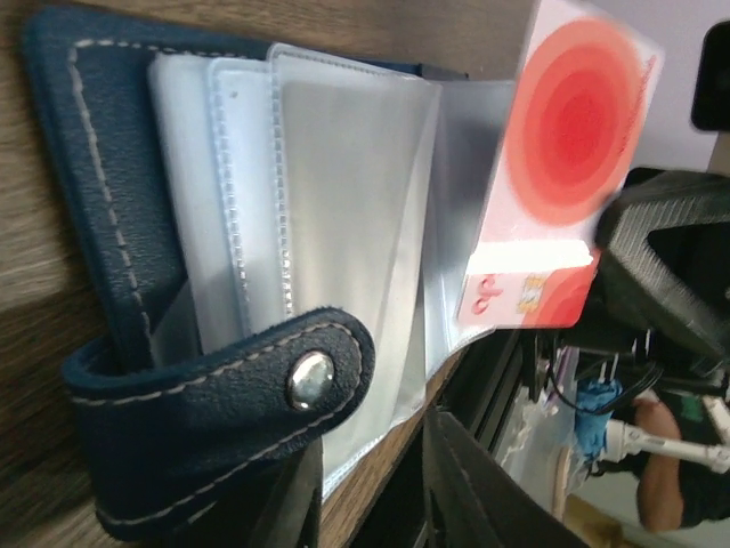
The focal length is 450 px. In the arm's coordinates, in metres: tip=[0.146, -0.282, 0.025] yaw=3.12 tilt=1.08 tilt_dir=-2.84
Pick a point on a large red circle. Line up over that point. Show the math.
Large red circle: at (578, 105)
Going straight down, the gripper lands at: (342, 432)
Gap right in the picture ≈ 0.057 m
Gap up in the picture ≈ 0.076 m
Picture right, in the arm's axes = (cos(yaw), sin(yaw)) = (cos(3.12), sin(3.12)) = (-1.000, 0.022)
Picture up, in the arm's axes = (-sin(yaw), cos(yaw)) = (-0.022, -1.000)
Move = gap right · picture right + gap up · picture up = 0.057 · (-1.000, 0.022) + 0.076 · (-0.022, -1.000) = (-0.059, -0.075) m
Target = tip + move = (0.146, -0.282) + (-0.059, -0.075) = (0.087, -0.357) m
Length of the move = √((-0.059)² + (-0.075)²) = 0.095 m
Lined up before the move (within 0.02 m)? 0.095 ≥ 0.02, so no
